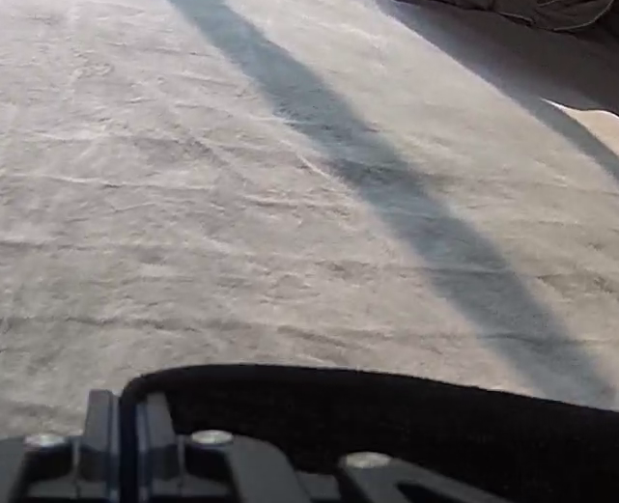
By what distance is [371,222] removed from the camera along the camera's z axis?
0.47 meters

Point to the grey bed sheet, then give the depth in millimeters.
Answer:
(34,133), 449 millimeters

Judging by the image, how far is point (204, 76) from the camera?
1.955ft

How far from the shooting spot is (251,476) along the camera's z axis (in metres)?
0.10

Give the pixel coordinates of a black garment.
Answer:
[468,453]

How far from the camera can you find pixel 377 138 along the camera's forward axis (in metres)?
0.57

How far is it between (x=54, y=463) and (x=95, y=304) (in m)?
0.24

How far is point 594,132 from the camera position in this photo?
744 mm

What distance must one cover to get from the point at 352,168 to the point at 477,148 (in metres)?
0.15

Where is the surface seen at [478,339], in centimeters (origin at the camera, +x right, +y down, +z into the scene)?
(9.7, 4.8, 39.9)

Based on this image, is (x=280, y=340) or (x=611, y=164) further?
(x=611, y=164)

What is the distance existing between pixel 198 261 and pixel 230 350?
68mm

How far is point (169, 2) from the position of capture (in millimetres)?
747

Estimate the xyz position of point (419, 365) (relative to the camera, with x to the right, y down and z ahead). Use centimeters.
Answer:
(5.8, 5.7, 36.6)

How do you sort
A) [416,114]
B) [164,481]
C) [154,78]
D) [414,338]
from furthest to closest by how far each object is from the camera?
[416,114] → [154,78] → [414,338] → [164,481]

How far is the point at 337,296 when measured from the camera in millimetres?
395

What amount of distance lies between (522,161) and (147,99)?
0.33 meters

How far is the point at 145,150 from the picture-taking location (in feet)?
1.52

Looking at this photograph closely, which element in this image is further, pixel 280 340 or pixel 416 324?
pixel 416 324
